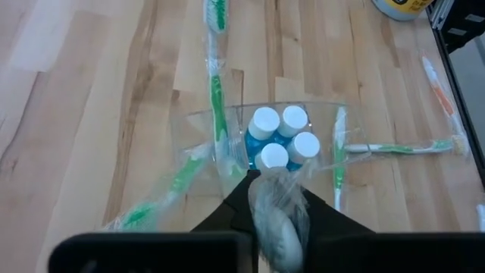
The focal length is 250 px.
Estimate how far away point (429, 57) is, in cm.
43.0
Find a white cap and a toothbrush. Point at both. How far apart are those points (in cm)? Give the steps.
White cap: at (263, 125), depth ~ 20.0 cm
Toothbrush: at (458, 139), depth ~ 36.2 cm
Offset in the image plane ~ 30.5 cm
Depth offset = 36.2 - 20.0 = 16.2 cm
Total distance = sqrt(offset in the image plane**2 + depth offset**2) = sqrt(30.5**2 + 16.2**2) = 34.5 cm
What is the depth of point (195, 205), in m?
0.255
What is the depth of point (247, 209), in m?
0.071
